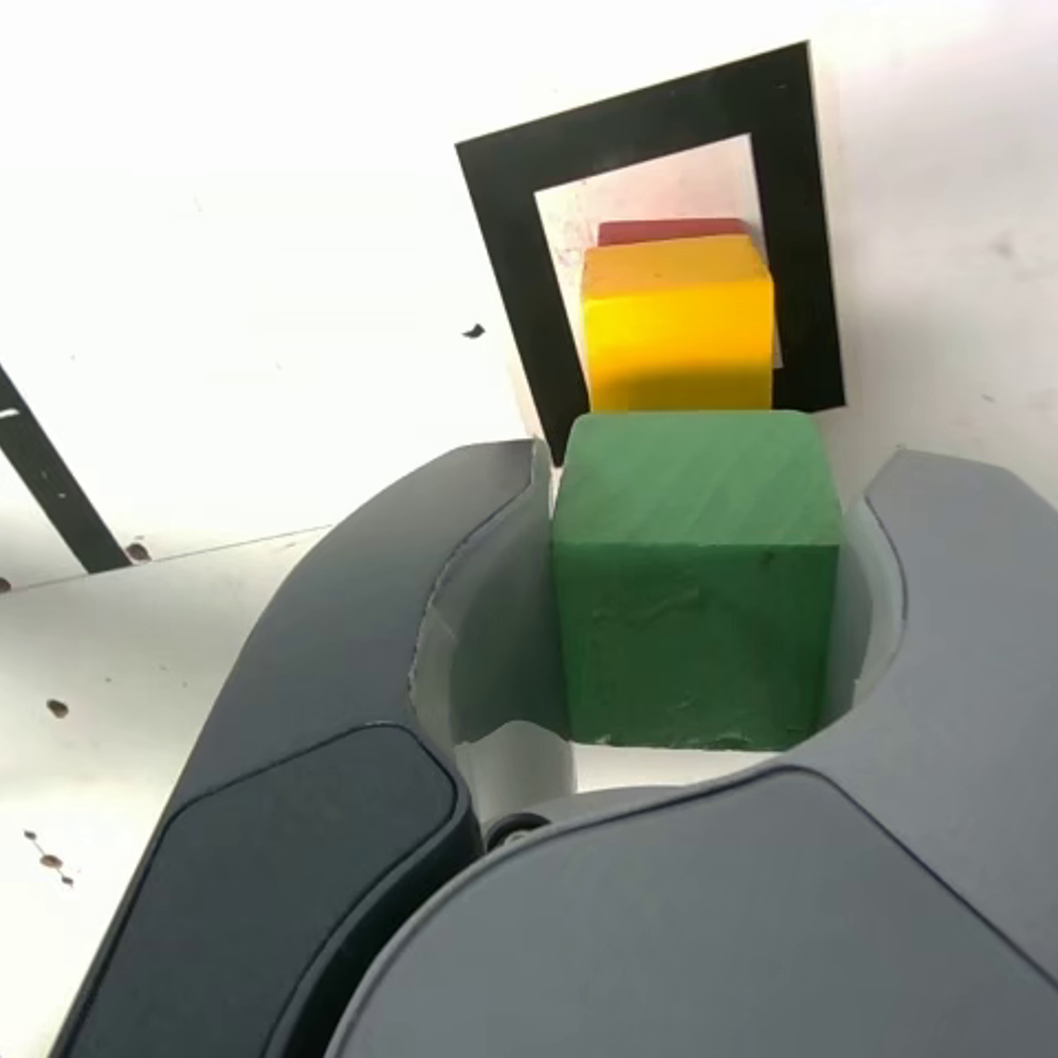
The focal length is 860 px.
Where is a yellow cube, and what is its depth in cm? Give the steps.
Location: (677, 309)
Endpoints: (585, 324), (772, 321)
Span in the image = sqrt((772 - 585)^2 + (324 - 321)^2) = 187 px
Physical span ≈ 3.9 cm
Depth = focal length * physical span / span in the image = 860 * 3.9 / 187 = 17.9 cm
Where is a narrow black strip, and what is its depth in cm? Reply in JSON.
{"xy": [80, 512], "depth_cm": 31.7}
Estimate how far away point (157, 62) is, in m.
0.234
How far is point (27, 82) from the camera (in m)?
0.238
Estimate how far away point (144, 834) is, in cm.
42.0
